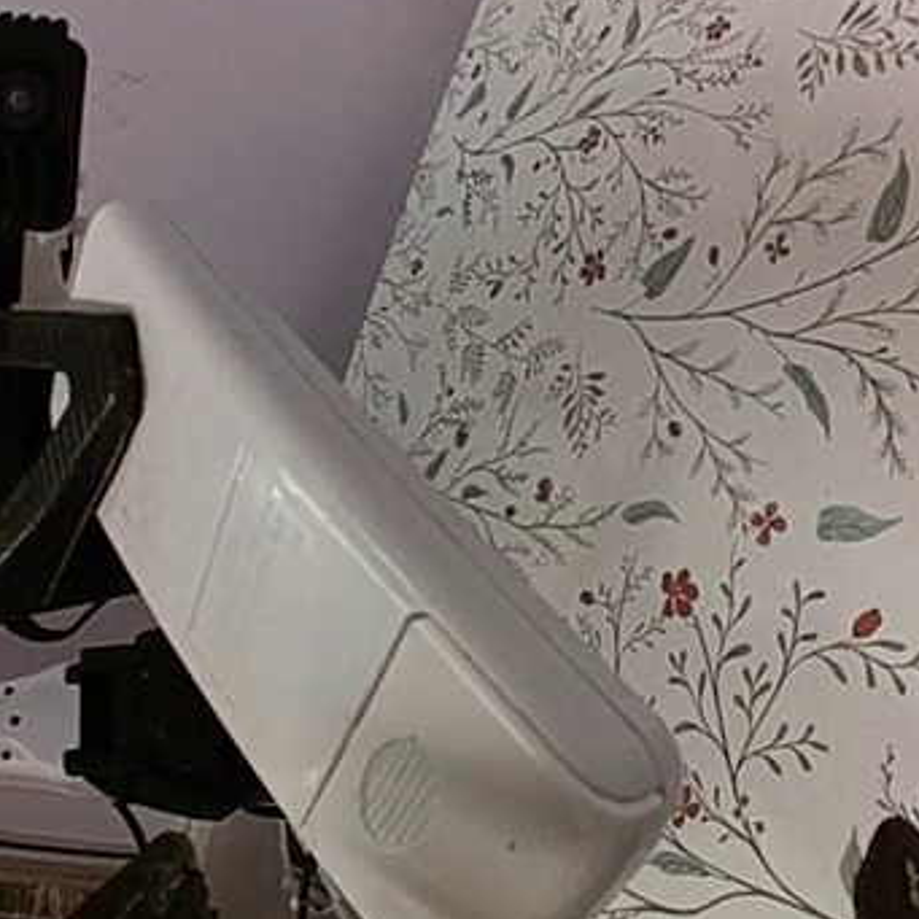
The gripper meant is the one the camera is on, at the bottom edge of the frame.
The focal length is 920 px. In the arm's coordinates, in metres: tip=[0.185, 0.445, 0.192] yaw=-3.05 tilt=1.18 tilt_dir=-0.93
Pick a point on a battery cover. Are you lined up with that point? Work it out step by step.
Battery cover: pixel (435, 780)
Where the gripper would land if it went straight down: (531, 882)
Offset right in the image: about -0.005 m
Offset up in the image: about 0.012 m
Image right, in the arm's axes = (cos(yaw), sin(yaw)) = (cos(-3.05), sin(-3.05)) = (-0.996, -0.091)
Image up, in the arm's axes = (-sin(yaw), cos(yaw)) = (0.091, -0.996)
Move = offset right * image right + offset up * image up = -0.005 * (-0.996, -0.091) + 0.012 * (0.091, -0.996) = (0.006, -0.011) m
Goal = tip + move = (0.185, 0.445) + (0.006, -0.011) = (0.191, 0.434) m
Length of the move = sqrt(0.006^2 + (-0.011)^2) = 0.013 m
Lined up (within 0.02 m)? 0.013 < 0.02, so yes
